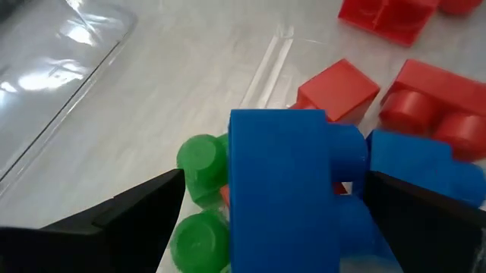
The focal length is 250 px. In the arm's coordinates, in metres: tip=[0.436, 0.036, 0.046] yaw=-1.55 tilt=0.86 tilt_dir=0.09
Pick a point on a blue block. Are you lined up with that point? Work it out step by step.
Blue block: at (292, 182)
Where the gripper would land if lowered vertically: (268, 181)
Gap right in the picture ~ 0.009 m
Gap up in the picture ~ -0.008 m
Picture right, in the arm's axes = (cos(yaw), sin(yaw)) = (cos(-1.55), sin(-1.55)) = (0.021, -1.000)
Picture up, in the arm's axes = (-sin(yaw), cos(yaw)) = (1.000, 0.021)
Move = gap right * picture right + gap up * picture up = 0.009 * (0.021, -1.000) + (-0.008) * (1.000, 0.021) = (-0.008, -0.009) m
New position = tip + move = (0.436, 0.036) + (-0.008, -0.009) = (0.428, 0.027) m
Distance to move = sqrt((-0.008)**2 + (-0.009)**2) = 0.012 m
Lined up (within 0.02 m)? 0.012 < 0.02, so yes
